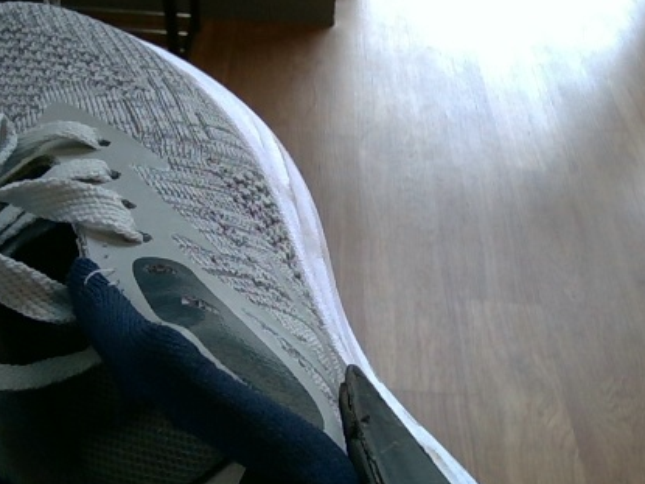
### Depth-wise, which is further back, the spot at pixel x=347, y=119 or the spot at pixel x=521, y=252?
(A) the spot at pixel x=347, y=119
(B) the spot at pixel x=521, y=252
A

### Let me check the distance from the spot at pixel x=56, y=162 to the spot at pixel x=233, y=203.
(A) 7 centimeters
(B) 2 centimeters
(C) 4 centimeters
C

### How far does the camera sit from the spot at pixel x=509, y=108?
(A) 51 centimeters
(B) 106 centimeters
B

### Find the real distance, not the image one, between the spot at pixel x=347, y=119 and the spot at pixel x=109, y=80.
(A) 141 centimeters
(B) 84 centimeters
B

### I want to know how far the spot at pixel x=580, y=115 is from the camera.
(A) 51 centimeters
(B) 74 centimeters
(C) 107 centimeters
C

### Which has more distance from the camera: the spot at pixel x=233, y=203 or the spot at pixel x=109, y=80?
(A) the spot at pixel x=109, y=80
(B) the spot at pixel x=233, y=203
A

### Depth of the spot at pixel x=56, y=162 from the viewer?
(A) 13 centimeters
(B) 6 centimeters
A

